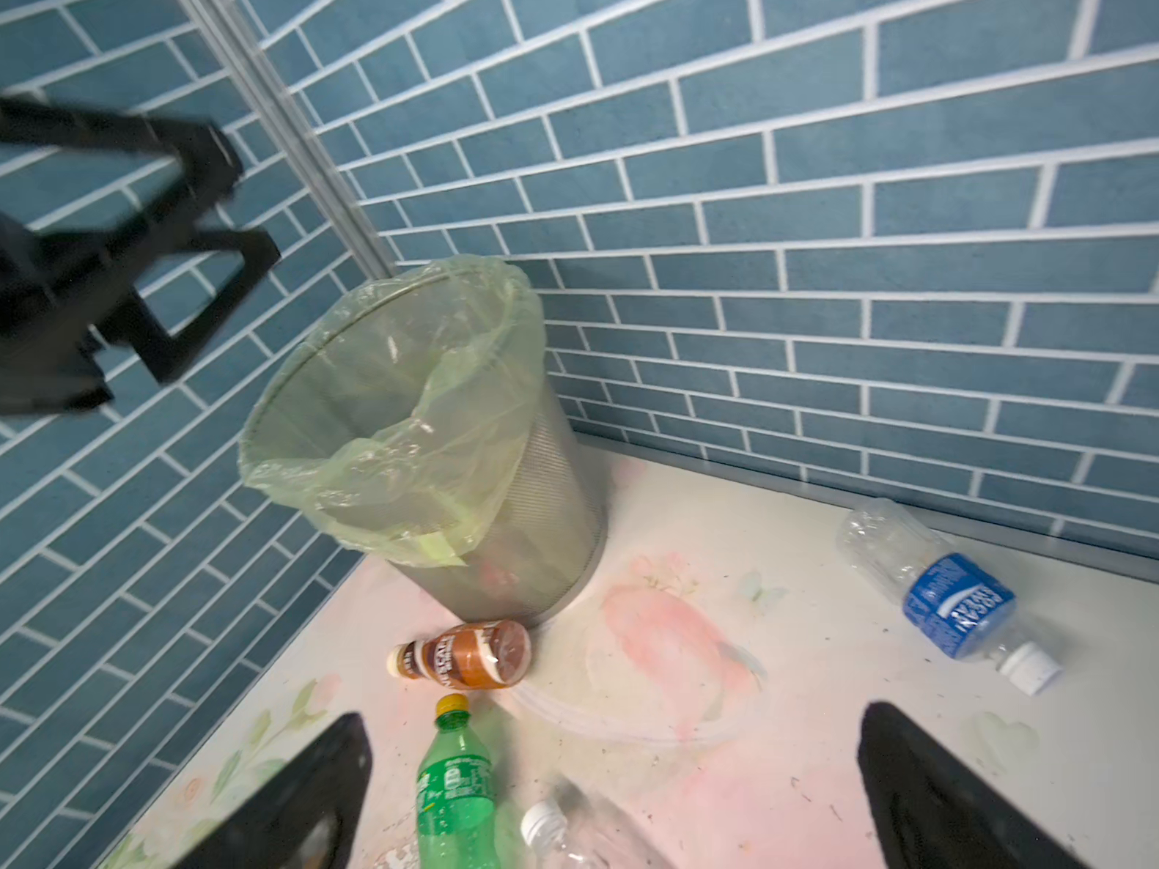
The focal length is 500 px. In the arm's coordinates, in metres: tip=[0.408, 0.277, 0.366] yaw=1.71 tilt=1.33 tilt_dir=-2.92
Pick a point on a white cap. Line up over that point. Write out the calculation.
White cap: pixel (1030, 669)
Going straight down, the gripper lands: below the image
Gap right in the image ~ 0.204 m
Gap up in the image ~ 0.122 m
Image right, in the arm's axes = (cos(yaw), sin(yaw)) = (cos(1.71), sin(1.71)) = (-0.139, 0.990)
Image up, in the arm's axes = (-sin(yaw), cos(yaw)) = (-0.990, -0.139)
Move = gap right * image right + gap up * image up = 0.204 * (-0.139, 0.990) + 0.122 * (-0.990, -0.139) = (-0.149, 0.185) m
New position = tip + move = (0.408, 0.277) + (-0.149, 0.185) = (0.259, 0.462) m
Distance to move = sqrt((-0.149)**2 + 0.185**2) = 0.238 m
Lined up before the move (within 0.02 m)? 0.238 >= 0.02, so no
